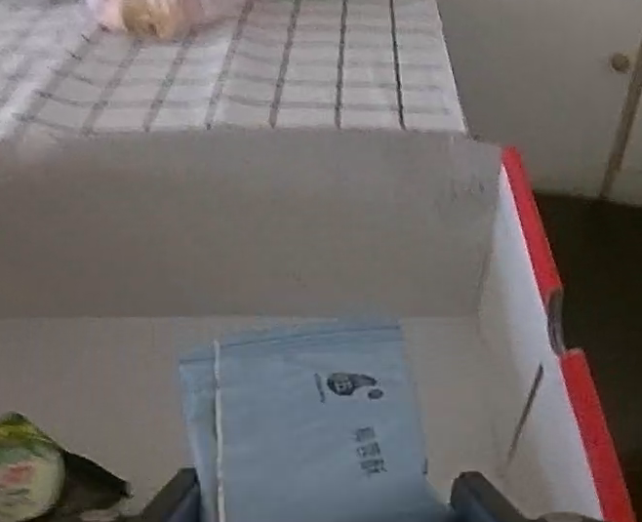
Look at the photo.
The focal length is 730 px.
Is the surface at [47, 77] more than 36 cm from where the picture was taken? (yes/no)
yes
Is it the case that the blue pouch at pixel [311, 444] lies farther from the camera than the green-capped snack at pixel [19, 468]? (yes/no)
no
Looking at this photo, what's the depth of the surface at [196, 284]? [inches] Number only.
14.0
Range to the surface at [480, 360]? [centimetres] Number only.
34.7
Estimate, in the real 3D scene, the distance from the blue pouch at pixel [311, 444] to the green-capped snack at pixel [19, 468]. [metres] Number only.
0.161
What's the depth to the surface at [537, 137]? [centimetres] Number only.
92.6
